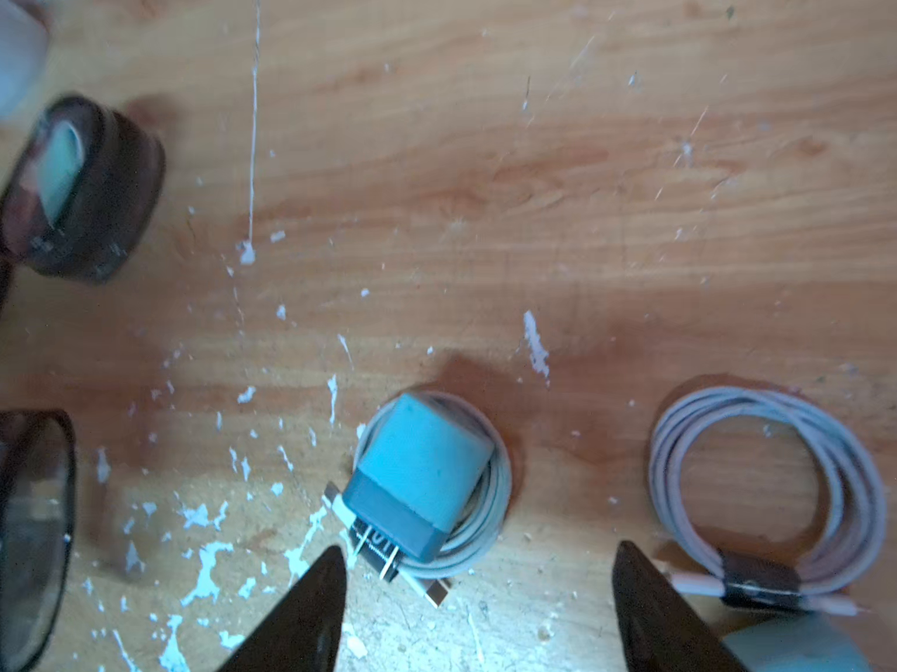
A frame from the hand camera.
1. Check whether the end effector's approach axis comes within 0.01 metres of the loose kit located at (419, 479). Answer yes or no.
No.
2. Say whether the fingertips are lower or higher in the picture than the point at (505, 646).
The fingertips are higher in the picture.
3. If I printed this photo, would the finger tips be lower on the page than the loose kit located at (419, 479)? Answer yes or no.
Yes.
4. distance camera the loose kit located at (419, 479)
0.14 metres or so.
